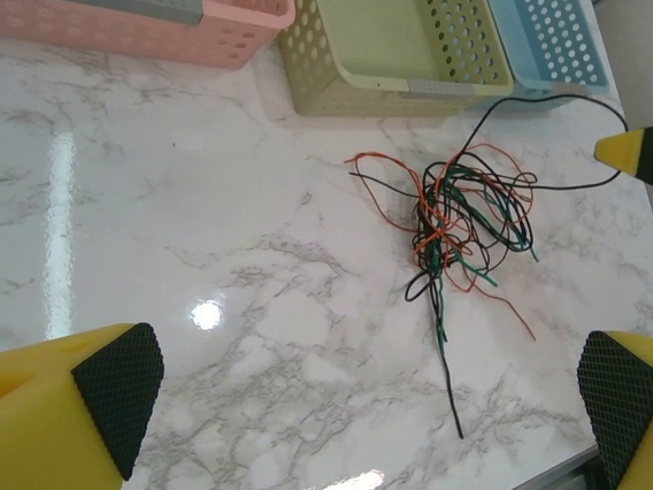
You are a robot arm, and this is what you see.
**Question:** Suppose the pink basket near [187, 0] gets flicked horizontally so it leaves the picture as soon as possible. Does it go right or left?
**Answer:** Left.

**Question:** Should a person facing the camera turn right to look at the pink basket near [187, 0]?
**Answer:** Yes.

